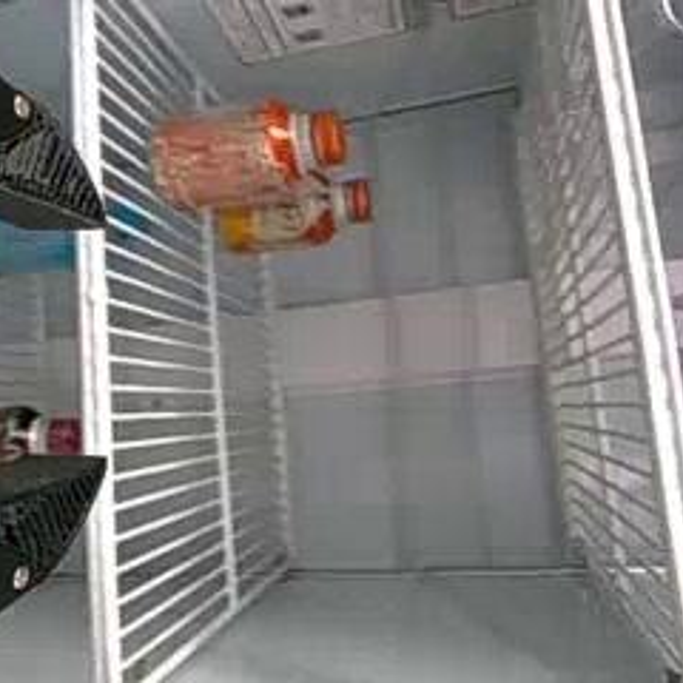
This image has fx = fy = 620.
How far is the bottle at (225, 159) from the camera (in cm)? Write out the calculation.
Real size ≈ 13.0 cm
Opposite edges: (154, 174), (344, 136)
Size in the image = √((344 − 154)² + (174 − 136)²) = 194 px
Distance = focal length × real size ÷ size in the image = 620 × 13.0 ÷ 194 = 41.5 cm
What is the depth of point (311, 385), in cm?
66.0
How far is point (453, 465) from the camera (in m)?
0.63
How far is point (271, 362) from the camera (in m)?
0.67
